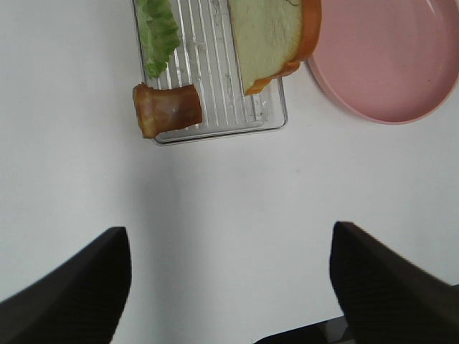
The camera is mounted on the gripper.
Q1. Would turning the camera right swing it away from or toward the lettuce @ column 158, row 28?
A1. away from

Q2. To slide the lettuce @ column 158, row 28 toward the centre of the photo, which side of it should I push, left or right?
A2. left

